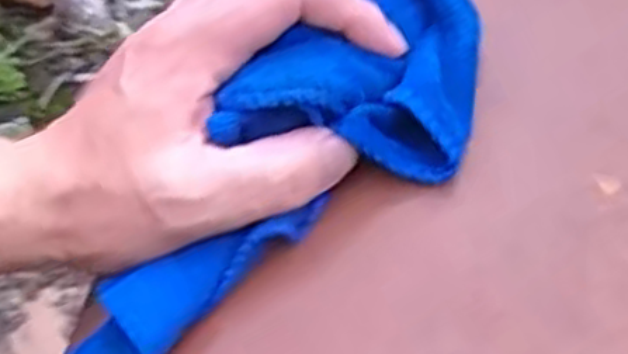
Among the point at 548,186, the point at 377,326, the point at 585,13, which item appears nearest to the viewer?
the point at 377,326

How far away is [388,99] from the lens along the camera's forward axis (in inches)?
12.21

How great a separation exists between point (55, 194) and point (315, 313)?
3.60 inches

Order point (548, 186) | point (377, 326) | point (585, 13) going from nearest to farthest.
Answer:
1. point (377, 326)
2. point (548, 186)
3. point (585, 13)

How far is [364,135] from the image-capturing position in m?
0.309

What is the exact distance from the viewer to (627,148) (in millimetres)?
327

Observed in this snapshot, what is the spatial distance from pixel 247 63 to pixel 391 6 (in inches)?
2.53

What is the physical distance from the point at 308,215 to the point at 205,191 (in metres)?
0.038

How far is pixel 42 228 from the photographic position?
0.310 meters

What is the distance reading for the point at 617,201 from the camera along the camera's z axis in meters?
0.314

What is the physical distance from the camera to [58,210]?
1.002 ft

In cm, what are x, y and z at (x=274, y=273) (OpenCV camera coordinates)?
(-1.3, 3.1, 30.4)

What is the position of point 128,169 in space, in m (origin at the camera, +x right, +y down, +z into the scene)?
(-0.058, -0.002, 0.298)

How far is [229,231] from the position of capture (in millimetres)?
298

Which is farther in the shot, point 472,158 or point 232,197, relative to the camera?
point 472,158

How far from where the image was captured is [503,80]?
0.340 m

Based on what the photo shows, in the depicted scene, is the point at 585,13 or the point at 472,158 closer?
the point at 472,158

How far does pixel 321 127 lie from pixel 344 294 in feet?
0.177

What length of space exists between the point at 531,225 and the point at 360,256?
0.183 feet

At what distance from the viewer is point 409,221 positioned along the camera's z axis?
310mm

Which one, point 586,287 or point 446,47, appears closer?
point 586,287

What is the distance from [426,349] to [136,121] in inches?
4.48

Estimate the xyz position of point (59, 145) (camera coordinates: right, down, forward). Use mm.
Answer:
(-84, -10, 314)
